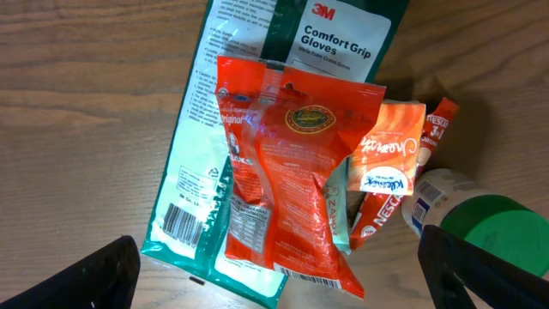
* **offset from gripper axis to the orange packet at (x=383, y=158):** right by 8.6 cm, then down by 2.2 cm
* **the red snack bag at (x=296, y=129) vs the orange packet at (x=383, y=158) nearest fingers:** the red snack bag
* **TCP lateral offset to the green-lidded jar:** right by 13.0 cm
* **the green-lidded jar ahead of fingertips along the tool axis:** 9.7 cm
